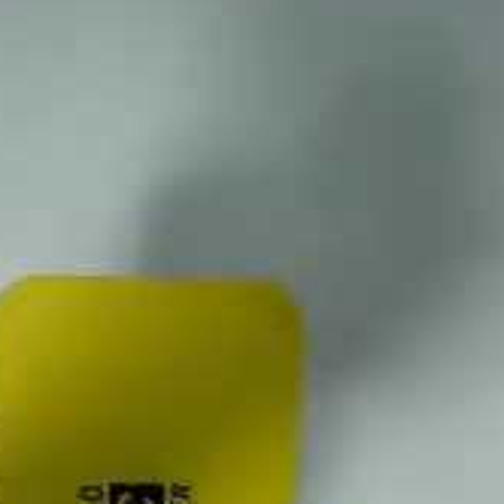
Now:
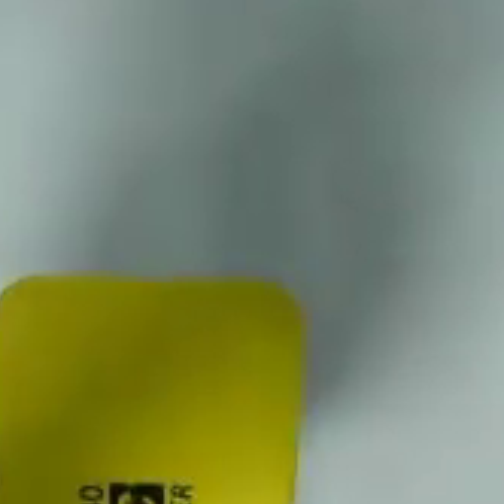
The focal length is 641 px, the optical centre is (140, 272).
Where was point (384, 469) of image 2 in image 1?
hidden
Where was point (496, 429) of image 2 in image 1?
hidden
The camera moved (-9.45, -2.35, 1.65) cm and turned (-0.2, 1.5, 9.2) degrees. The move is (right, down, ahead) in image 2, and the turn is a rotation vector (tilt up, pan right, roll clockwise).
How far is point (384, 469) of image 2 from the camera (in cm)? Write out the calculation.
In image 1: hidden, so can't triangulate
Depth by eye ~ 16.3 cm
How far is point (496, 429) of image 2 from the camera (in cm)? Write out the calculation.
In image 1: hidden, so can't triangulate
Depth by eye ~ 16.3 cm
